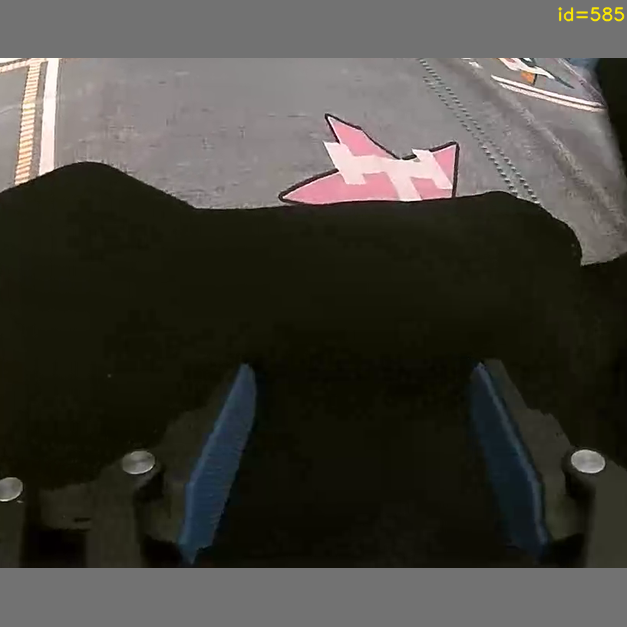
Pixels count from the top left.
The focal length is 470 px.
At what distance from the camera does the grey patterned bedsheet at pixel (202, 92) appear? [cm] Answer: 20.8 cm
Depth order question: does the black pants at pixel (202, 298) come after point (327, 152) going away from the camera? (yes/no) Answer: no
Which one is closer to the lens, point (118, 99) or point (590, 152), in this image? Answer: point (118, 99)
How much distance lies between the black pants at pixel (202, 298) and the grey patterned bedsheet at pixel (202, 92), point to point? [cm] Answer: 12.6 cm
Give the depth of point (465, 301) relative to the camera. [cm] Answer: 15.7 cm
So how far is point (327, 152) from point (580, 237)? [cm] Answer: 14.1 cm
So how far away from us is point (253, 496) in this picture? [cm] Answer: 11.8 cm
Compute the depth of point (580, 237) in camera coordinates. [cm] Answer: 22.1 cm
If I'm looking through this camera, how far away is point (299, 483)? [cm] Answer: 12.2 cm
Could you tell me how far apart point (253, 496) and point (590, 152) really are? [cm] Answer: 30.4 cm
